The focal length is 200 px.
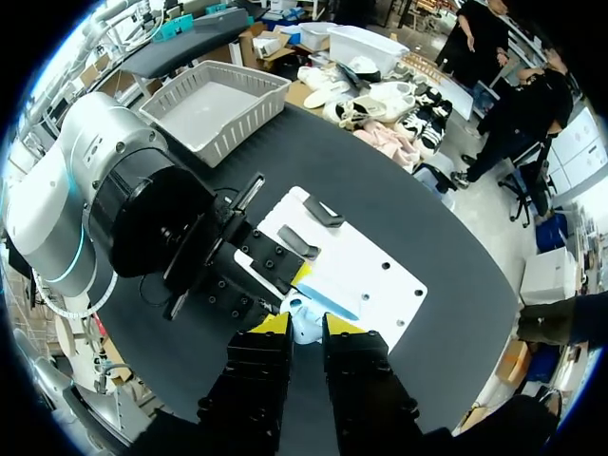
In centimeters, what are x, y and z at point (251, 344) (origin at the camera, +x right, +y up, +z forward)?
(-2.6, -4.8, 8.0)

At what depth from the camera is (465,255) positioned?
33.3 cm

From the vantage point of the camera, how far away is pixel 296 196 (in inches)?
12.96

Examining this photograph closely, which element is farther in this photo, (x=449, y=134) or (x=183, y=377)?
(x=449, y=134)

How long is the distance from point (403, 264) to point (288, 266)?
0.842 ft

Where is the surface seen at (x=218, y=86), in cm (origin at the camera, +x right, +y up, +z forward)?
(-25.9, 44.0, 41.5)

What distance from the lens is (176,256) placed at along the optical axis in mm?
118

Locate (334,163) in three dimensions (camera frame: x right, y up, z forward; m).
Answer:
(0.051, 0.142, 0.360)

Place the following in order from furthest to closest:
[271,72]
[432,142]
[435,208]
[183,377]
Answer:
[271,72], [432,142], [435,208], [183,377]

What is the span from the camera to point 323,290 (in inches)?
5.08

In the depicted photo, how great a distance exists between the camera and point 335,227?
30.0 centimetres

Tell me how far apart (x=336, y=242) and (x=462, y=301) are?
298 millimetres

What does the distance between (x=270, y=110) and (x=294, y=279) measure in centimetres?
37.6

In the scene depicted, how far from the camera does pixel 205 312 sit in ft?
0.921

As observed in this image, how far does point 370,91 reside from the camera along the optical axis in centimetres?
64.4

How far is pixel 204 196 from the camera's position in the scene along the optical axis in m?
0.117

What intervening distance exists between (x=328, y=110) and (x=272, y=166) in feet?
1.558

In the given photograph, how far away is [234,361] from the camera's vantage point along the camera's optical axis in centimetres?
7.1

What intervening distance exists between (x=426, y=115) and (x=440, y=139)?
0.428 ft

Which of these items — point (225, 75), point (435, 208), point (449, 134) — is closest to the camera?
point (435, 208)

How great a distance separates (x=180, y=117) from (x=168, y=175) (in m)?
0.509

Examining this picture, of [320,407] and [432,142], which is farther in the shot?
[432,142]

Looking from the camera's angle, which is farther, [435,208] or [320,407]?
[435,208]
